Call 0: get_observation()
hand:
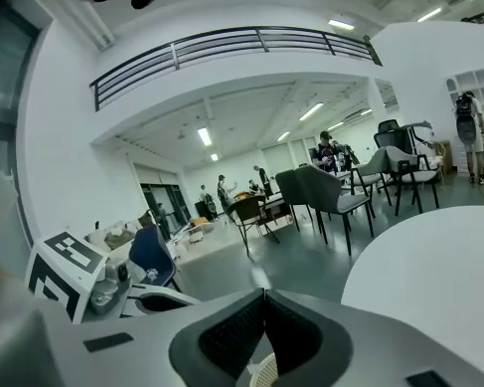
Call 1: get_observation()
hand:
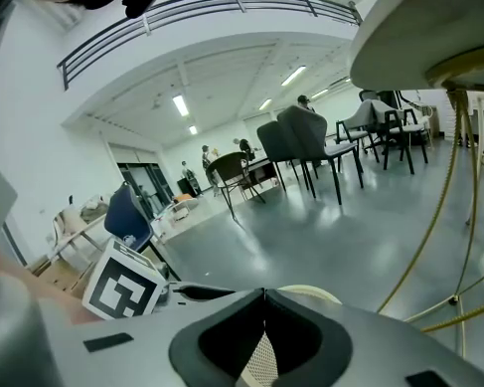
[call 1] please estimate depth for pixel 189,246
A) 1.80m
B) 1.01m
A) 1.80m
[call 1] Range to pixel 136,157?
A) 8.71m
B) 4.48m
B) 4.48m
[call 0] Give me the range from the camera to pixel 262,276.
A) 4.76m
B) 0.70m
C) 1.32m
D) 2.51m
C) 1.32m
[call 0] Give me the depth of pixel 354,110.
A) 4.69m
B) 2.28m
A) 4.69m
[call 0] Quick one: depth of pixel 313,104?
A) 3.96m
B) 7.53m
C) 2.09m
A) 3.96m
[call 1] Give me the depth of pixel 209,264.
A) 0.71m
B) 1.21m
B) 1.21m
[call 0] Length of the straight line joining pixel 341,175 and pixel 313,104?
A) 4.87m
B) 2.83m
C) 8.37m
B) 2.83m
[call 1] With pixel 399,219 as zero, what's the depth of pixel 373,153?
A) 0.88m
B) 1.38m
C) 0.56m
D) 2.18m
B) 1.38m
